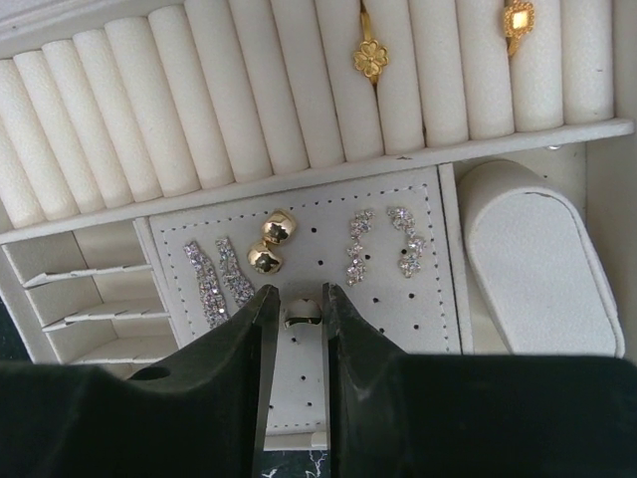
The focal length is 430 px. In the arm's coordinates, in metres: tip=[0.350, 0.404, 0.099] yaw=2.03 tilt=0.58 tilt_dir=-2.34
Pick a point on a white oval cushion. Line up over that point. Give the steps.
White oval cushion: at (535, 260)
Where the gripper would land: (300, 289)
Gap right in the picture ≈ 0.072 m
Gap up in the picture ≈ 0.020 m
Picture right, in the arm's axes = (cos(yaw), sin(yaw)) = (cos(2.03), sin(2.03)) = (-0.443, 0.896)
Picture up, in the arm's axes = (-sin(yaw), cos(yaw)) = (-0.896, -0.443)
Move = gap right × picture right + gap up × picture up = 0.072 × (-0.443, 0.896) + 0.020 × (-0.896, -0.443) = (-0.050, 0.056) m
Goal = tip + move = (0.350, 0.404) + (-0.050, 0.056) = (0.300, 0.460) m
Length of the move = √((-0.050)² + 0.056²) = 0.075 m
Lined up to begin with (within 0.02 m)? 0.075 ≥ 0.02, so no
